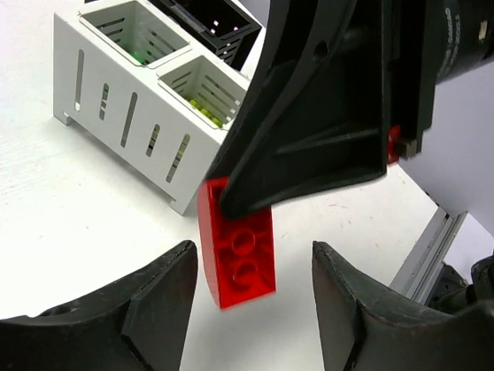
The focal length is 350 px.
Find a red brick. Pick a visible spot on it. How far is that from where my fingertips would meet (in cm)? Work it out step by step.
Where the fingertips would meet: pixel (253, 248), depth ≈ 14.9 cm
Red brick: pixel (240, 249), depth ≈ 16.9 cm
Ahead = object depth - fingertip depth = 16.9 - 14.9 = 2.0 cm
Right of the fingertips ≈ -0.7 cm
Down from the fingertips ≈ 0.2 cm
Straight-line distance = √(ahead² + right² + down²) = √(2.0² + (-0.7)² + 0.2²) = 2.1 cm
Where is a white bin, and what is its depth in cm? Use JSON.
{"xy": [122, 100], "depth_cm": 33.5}
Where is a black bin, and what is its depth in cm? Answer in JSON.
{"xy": [211, 16], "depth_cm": 46.4}
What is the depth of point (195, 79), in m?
0.388
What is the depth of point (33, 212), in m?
0.334
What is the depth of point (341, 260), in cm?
11.8
